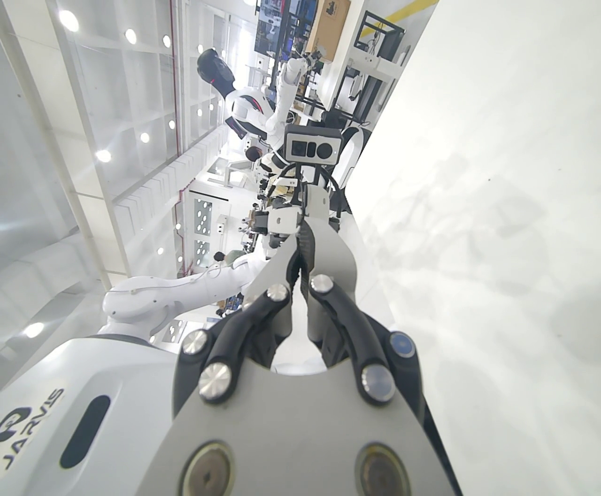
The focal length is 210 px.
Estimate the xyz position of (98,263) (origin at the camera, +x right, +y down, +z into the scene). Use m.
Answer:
(-3.346, 0.479, 3.229)

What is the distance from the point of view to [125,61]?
3207mm

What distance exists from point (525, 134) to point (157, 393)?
56.4cm

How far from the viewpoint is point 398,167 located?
365mm

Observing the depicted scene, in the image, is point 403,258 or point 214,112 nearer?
point 403,258

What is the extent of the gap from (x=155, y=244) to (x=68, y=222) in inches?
52.50

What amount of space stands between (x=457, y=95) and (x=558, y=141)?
0.151m

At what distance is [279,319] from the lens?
0.267 ft

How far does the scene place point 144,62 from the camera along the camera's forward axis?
3531 millimetres

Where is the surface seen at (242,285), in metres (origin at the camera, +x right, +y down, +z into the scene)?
(-0.209, 0.151, 0.594)

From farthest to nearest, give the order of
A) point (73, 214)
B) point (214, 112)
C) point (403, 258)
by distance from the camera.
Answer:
point (214, 112), point (73, 214), point (403, 258)

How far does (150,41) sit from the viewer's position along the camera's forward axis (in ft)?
11.596

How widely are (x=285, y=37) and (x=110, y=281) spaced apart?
4.657 metres

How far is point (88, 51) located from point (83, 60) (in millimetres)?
154

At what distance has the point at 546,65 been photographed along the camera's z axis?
0.583 ft

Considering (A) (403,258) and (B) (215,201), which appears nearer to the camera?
(A) (403,258)

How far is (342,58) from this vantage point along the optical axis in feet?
4.426

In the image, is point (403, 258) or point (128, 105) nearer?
point (403, 258)

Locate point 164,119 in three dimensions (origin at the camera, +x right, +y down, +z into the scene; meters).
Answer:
(-3.005, -2.253, 4.162)

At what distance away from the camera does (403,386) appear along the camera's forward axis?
6.0 centimetres

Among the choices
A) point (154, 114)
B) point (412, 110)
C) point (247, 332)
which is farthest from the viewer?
point (154, 114)

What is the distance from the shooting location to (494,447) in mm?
158

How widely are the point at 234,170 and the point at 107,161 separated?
6.856 ft
